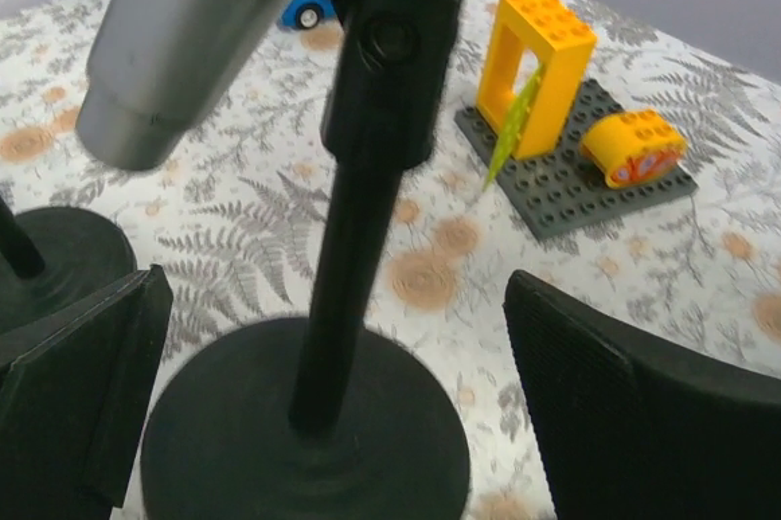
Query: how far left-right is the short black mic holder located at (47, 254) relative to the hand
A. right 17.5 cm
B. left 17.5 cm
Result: B
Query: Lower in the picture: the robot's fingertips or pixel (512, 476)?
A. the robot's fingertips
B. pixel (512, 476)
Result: B
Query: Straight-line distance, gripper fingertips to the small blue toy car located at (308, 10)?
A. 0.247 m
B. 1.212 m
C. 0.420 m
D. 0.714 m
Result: C
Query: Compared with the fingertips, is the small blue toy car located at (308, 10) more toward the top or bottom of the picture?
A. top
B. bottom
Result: A
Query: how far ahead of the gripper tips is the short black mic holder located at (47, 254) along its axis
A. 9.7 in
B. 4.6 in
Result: B
